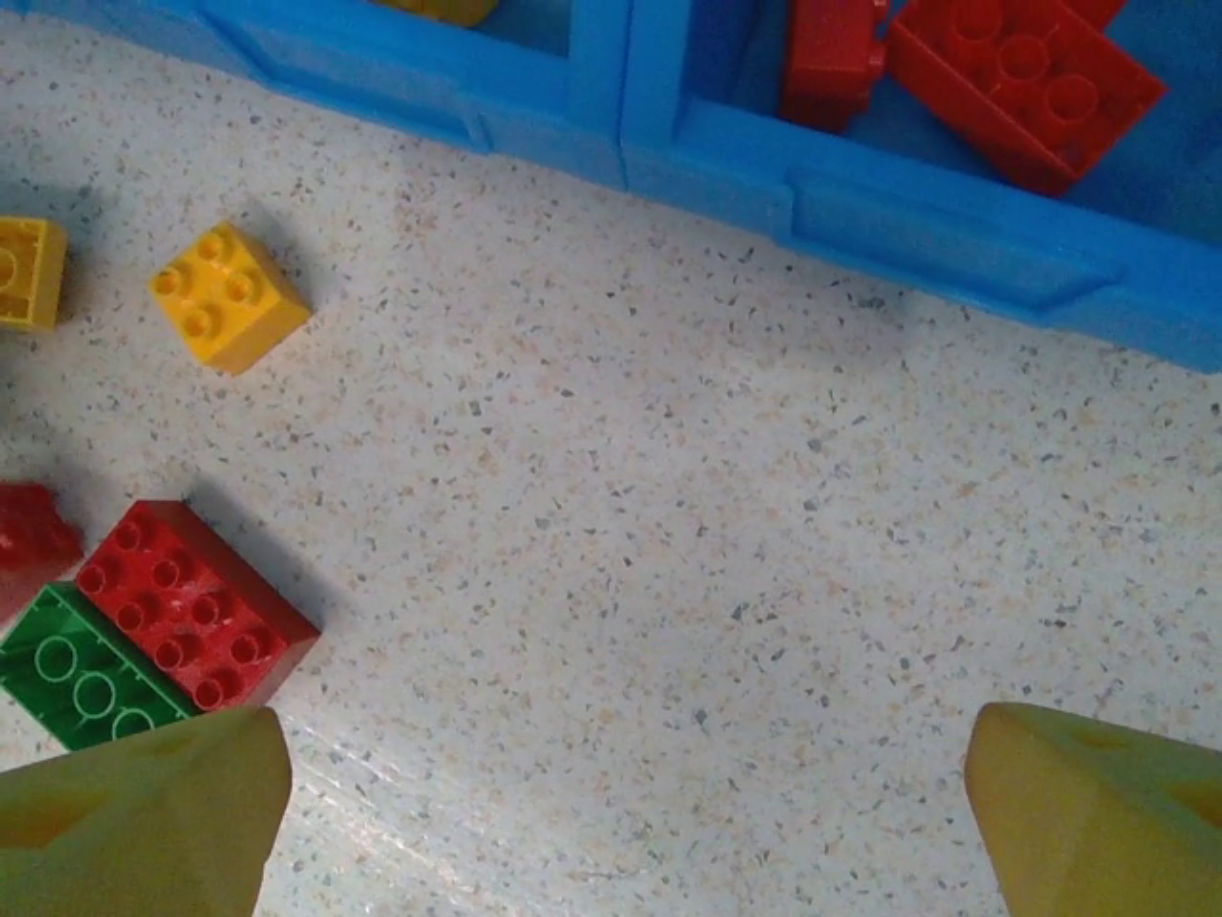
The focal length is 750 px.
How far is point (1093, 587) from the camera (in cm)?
20.4
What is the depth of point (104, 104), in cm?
24.7
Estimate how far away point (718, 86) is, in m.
0.192
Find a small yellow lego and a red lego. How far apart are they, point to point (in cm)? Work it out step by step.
Small yellow lego: at (231, 295), depth ≈ 21.4 cm
Red lego: at (193, 602), depth ≈ 20.8 cm
Difference across the image ≈ 8.8 cm
Depth difference = 21.4 - 20.8 = 0.6 cm
Total distance = √(difference across the image² + depth difference²) = √(8.8² + 0.6²) = 8.8 cm
